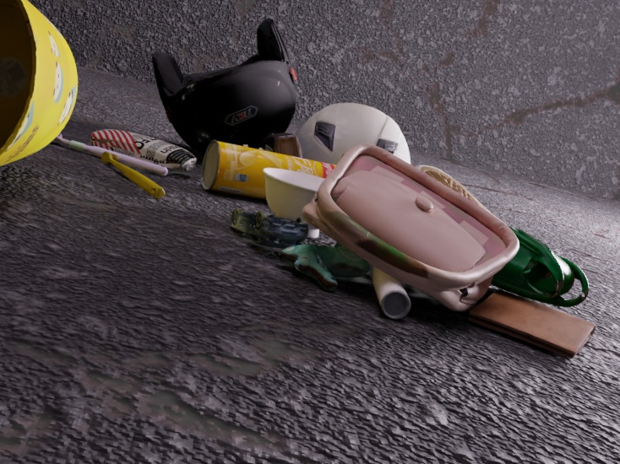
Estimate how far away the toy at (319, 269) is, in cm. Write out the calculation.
Edges: (279, 253), (370, 270)
Physical size across the view ~ 9.0 cm
Size in pixels = sqrt((370 - 279)**2 + (270 - 253)**2) = 93 px
Focal length ~ 780 px
Distance from the camera = focal length * physical size / size in pixels = 780 * 9.0 / 93 = 75.5 cm
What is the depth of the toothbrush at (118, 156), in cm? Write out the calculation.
Edges: (54, 139), (168, 172)
Physical size across the view ~ 16.6 cm
Size in pixels = sqrt((168 - 54)**2 + (172 - 139)**2) = 119 px
Distance from the camera = focal length * physical size / size in pixels = 780 * 16.6 / 119 = 108.8 cm
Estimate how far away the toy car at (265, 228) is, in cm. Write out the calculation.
Edges: (230, 222), (307, 239)
Physical size across the view ~ 8.4 cm
Size in pixels = sqrt((307 - 230)**2 + (239 - 222)**2) = 79 px
Distance from the camera = focal length * physical size / size in pixels = 780 * 8.4 / 79 = 82.9 cm
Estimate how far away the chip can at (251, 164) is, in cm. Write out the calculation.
Edges: (204, 155), (324, 178)
Physical size across the view ~ 17.2 cm
Size in pixels = sqrt((324 - 204)**2 + (178 - 155)**2) = 122 px
Distance from the camera = focal length * physical size / size in pixels = 780 * 17.2 / 122 = 110.0 cm
